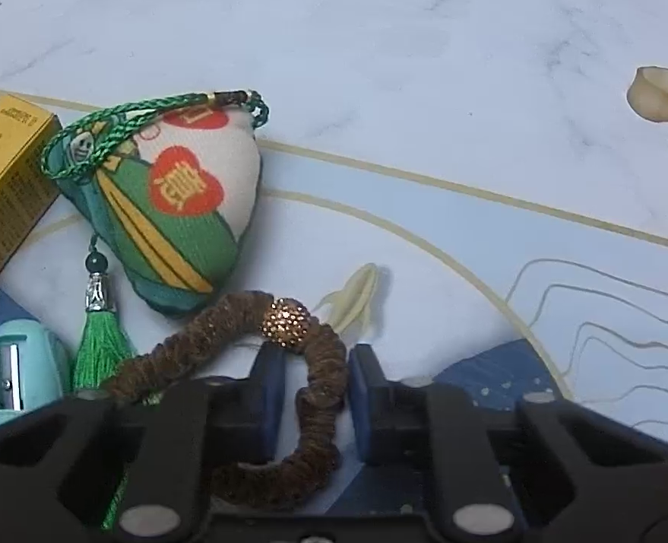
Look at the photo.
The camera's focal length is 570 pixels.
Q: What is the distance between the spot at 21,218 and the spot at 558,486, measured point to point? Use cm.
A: 19.0 cm.
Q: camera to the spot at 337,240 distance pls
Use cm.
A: 19.9 cm.
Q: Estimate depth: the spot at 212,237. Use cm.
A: 16.1 cm.
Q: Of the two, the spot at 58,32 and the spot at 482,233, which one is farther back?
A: The spot at 58,32.
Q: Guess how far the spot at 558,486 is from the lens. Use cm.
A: 7.0 cm.
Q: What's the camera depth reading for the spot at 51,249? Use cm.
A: 19.1 cm.
